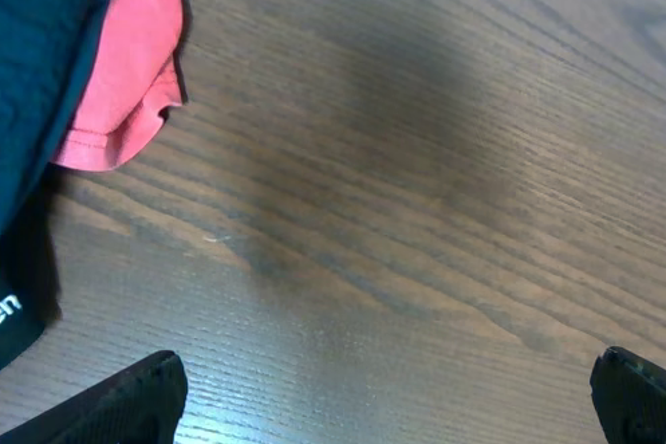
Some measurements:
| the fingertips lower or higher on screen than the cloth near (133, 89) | Lower. |
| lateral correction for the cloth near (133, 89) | Left. |
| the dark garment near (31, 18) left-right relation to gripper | Left. |
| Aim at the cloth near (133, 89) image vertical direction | Up. |
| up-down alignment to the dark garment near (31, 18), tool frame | Up: 6.9 cm. |
